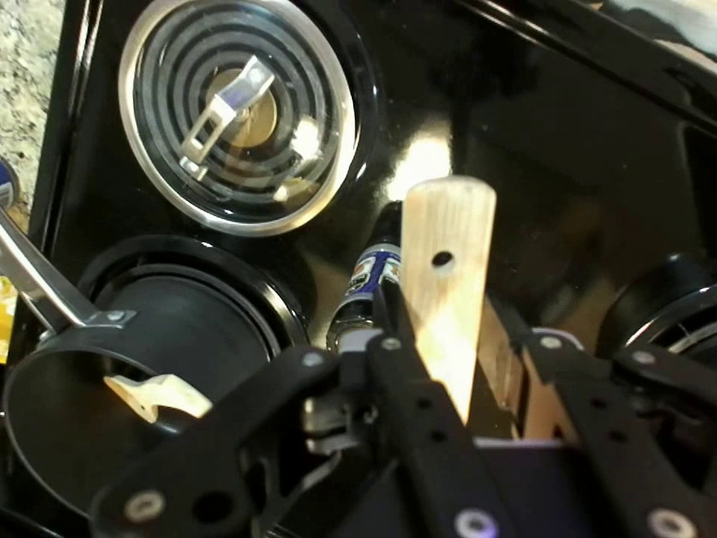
Now determine: the spot at (413, 42) or the spot at (315, 504), which is farther from the camera? Tell me briefly.
Answer:
Probably the spot at (315, 504).
If I drew a straight line from the spot at (413, 42) to the spot at (233, 157), how long would it be? Answer in a sentence.
Answer:
It's about 0.148 m.
Is the spot at (638, 458) less than 0.06 m away from where the picture was taken? Yes or no?
Answer:
no
Is the spot at (233, 157) out past 0.2 m from the camera? Yes or no?
Answer:
yes
